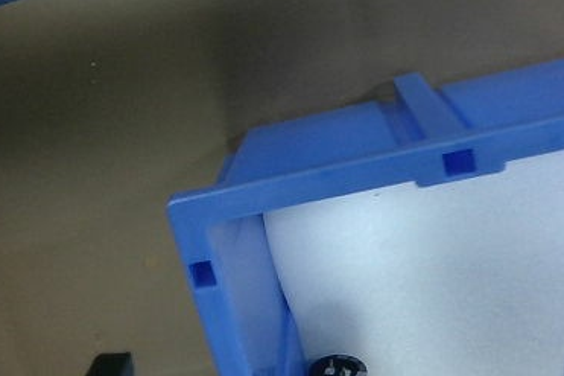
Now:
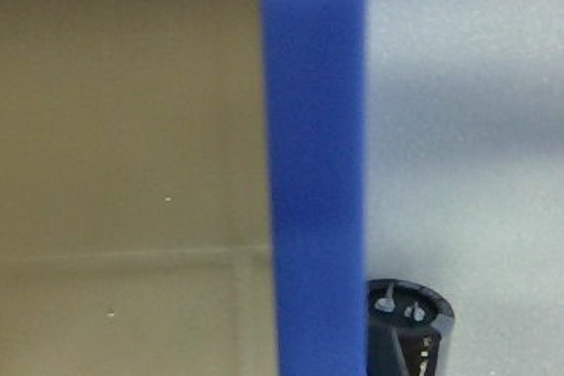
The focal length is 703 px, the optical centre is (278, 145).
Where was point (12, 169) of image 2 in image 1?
hidden
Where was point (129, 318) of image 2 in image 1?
out of view
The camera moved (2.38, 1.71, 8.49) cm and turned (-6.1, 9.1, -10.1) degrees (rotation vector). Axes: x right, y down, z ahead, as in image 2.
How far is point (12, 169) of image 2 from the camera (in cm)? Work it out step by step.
Same point in image 1: hidden, so can't triangulate
Depth ≈ 31.3 cm
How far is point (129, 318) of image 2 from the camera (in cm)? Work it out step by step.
Same point in image 1: out of view, so can't triangulate
Depth ≈ 34.2 cm
